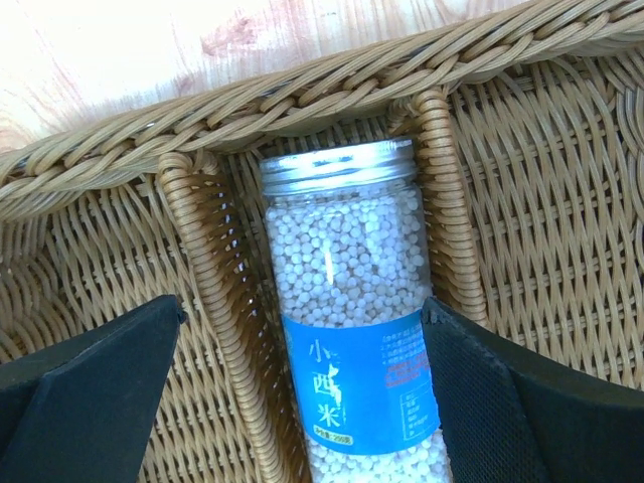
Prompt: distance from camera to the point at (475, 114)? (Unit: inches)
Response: 7.3 inches

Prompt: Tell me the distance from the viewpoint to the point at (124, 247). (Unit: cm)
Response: 20.1 centimeters

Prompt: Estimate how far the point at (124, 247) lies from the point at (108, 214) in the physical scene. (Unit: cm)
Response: 1.7 centimeters

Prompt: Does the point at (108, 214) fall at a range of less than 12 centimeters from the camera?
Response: No

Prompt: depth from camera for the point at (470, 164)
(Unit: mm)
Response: 191 millimeters

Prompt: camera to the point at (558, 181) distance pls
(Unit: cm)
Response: 19.3 centimeters

